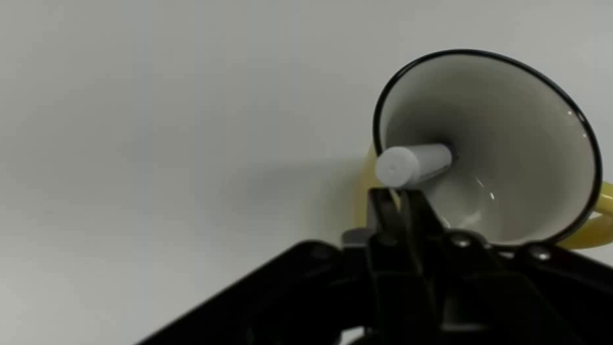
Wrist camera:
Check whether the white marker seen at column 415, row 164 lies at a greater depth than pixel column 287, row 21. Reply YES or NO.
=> NO
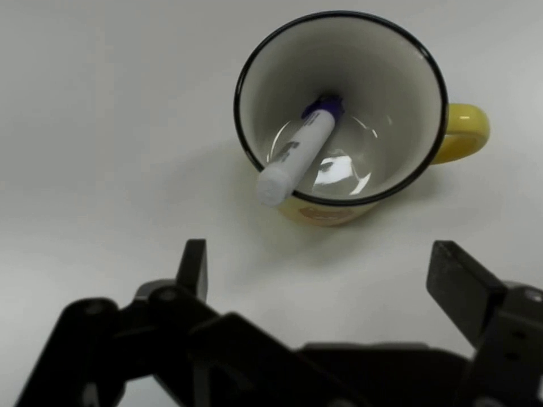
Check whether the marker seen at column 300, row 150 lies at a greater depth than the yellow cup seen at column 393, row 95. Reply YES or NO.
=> NO
